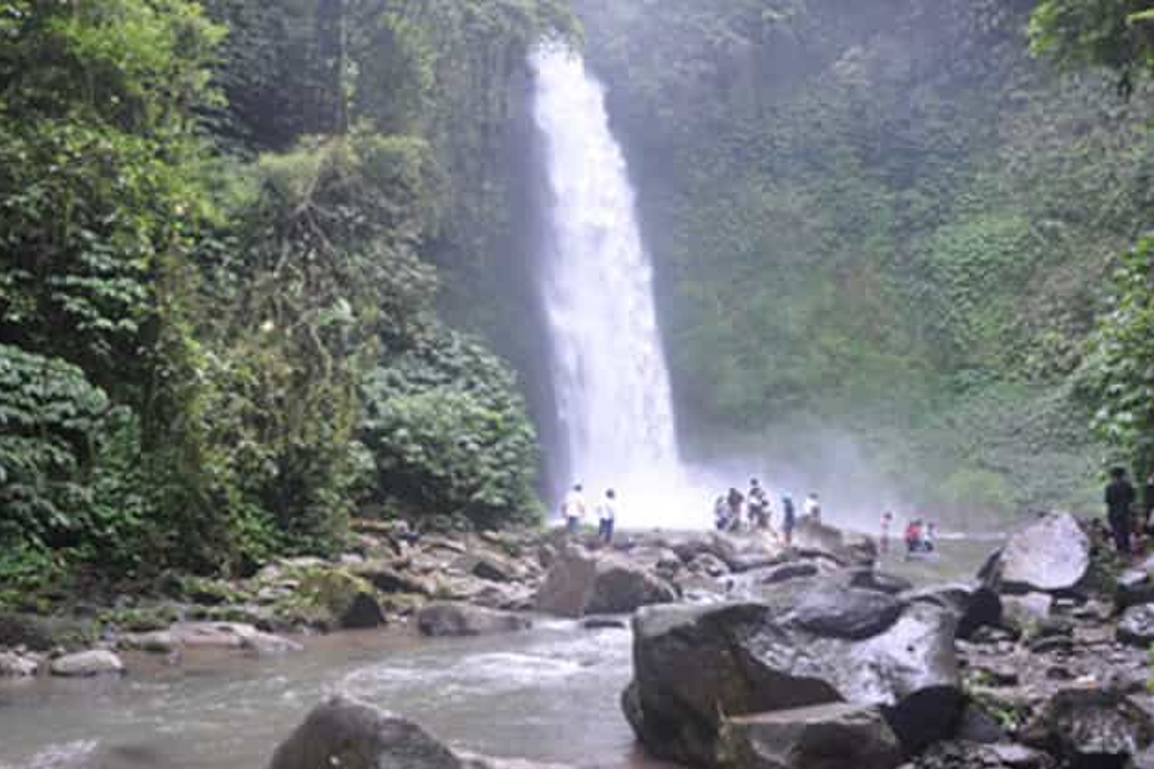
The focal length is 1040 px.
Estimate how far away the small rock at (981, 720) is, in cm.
562.1
